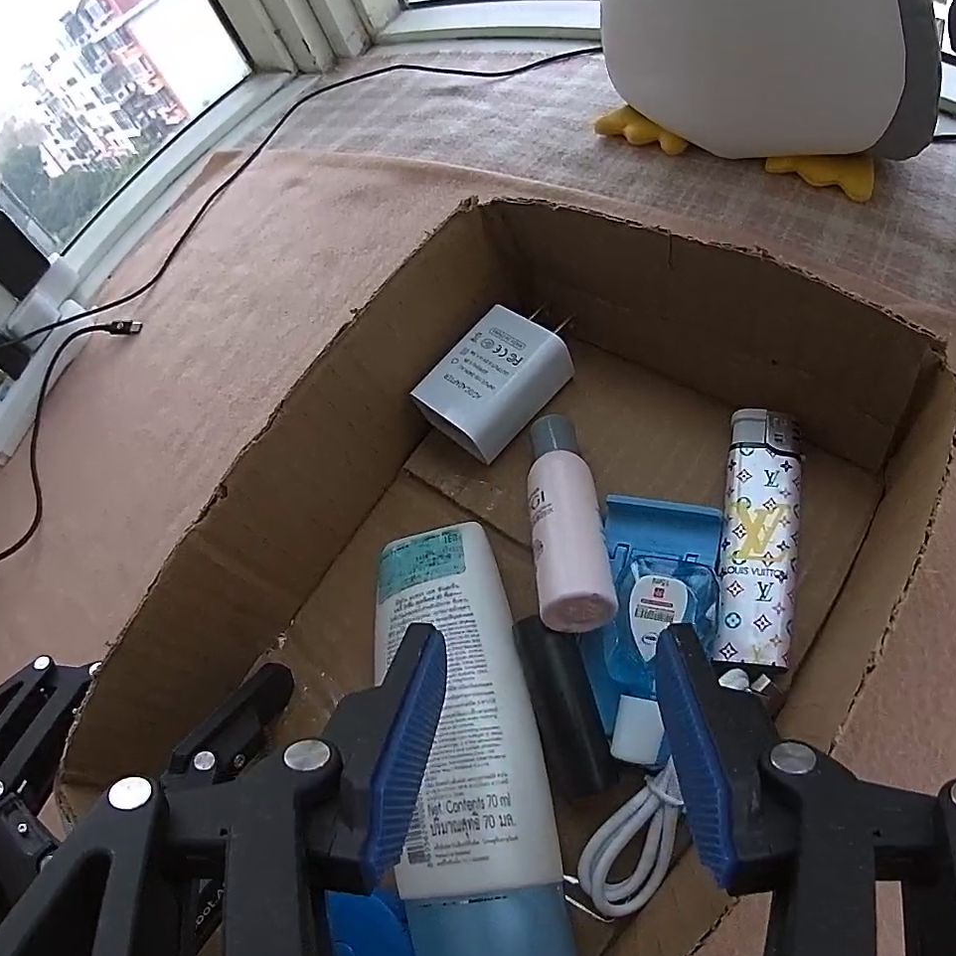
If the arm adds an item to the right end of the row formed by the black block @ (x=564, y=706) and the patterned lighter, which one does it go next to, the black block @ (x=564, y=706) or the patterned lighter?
The patterned lighter.
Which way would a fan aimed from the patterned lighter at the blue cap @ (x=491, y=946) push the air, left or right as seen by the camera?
Left.
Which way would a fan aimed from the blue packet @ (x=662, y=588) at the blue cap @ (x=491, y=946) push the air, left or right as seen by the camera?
Left.
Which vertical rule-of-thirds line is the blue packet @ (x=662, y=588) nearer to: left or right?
Right.
